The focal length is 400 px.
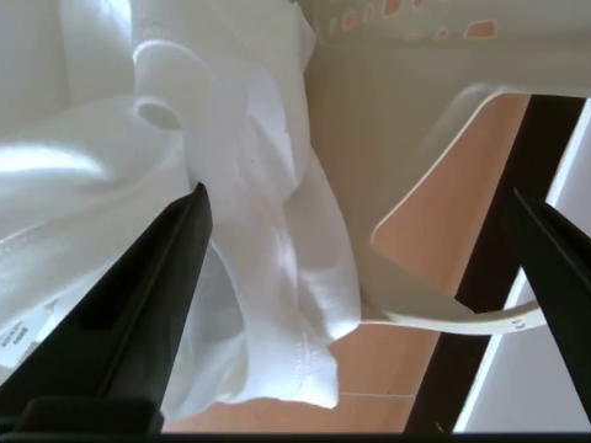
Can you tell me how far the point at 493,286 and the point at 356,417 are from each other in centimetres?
31.5

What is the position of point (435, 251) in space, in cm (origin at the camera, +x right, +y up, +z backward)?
(22.3, -4.9, -61.9)

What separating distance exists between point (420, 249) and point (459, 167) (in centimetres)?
13.9

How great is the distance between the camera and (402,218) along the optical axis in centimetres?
58.4

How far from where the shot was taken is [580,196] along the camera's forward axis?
19.62 inches

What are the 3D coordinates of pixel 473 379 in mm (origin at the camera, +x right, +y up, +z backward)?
(272, -242, -584)

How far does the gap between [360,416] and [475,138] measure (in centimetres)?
49.2

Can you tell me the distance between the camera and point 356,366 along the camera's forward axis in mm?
632

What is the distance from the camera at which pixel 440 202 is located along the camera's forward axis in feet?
1.965

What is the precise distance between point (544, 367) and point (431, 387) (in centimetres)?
20.8

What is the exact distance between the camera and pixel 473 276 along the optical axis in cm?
62.6

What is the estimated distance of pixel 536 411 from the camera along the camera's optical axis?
48.9cm

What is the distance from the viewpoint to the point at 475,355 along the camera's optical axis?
23.16 inches

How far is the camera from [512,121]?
23.51 inches

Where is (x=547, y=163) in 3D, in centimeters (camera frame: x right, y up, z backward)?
(36.9, 8.6, -55.3)

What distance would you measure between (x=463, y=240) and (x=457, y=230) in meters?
0.023

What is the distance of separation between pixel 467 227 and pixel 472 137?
144mm

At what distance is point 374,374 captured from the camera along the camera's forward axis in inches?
25.50
